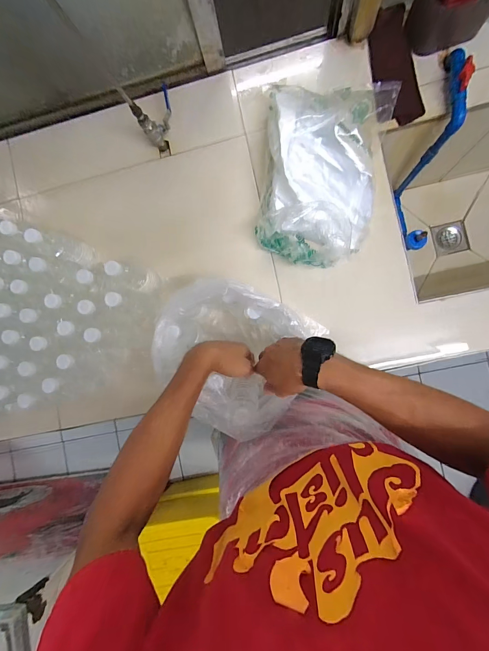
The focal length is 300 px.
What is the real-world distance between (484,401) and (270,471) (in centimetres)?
149.8

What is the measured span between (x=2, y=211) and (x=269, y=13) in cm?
213.8

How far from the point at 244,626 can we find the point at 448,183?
4.082 feet

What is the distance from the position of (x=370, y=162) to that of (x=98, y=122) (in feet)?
2.69

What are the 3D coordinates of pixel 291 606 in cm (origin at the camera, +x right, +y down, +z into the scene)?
(3.3, 19.6, 21.0)

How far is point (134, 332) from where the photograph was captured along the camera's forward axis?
2.368 feet

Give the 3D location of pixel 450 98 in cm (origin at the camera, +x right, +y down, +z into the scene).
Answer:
(44.2, -48.7, 64.7)

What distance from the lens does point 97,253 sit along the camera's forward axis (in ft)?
2.47

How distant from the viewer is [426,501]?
257 mm

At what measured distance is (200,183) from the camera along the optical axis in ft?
2.42

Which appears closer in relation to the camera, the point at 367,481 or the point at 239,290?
the point at 367,481

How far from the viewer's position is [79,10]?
57.2cm

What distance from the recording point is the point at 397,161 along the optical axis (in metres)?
0.91

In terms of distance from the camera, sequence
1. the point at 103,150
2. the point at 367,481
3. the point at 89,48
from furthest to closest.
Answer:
the point at 103,150, the point at 89,48, the point at 367,481

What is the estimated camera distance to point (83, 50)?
653mm

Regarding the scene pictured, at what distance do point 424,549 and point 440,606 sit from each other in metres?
0.04

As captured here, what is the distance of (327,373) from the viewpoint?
0.39 metres

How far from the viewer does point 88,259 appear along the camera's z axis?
2.345ft

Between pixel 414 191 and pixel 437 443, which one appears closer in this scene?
pixel 437 443

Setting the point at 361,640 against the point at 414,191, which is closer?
the point at 361,640

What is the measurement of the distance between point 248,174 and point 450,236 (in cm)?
79.1

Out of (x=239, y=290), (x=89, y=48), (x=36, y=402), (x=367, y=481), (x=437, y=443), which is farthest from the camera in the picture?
(x=89, y=48)

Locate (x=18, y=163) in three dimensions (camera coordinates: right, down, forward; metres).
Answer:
(-0.619, -0.443, 0.826)
